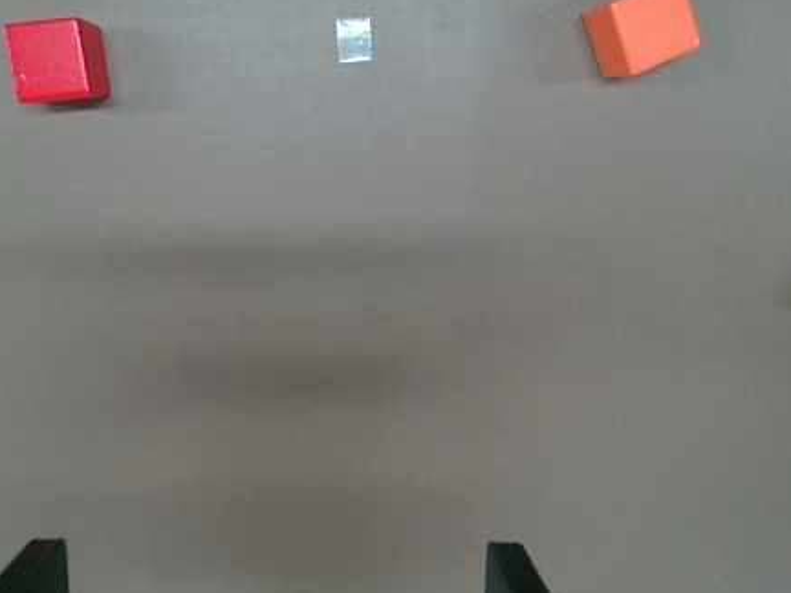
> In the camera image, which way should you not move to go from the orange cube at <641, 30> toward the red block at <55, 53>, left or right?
Right.
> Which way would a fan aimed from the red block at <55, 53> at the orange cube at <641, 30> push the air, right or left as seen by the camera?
Right.
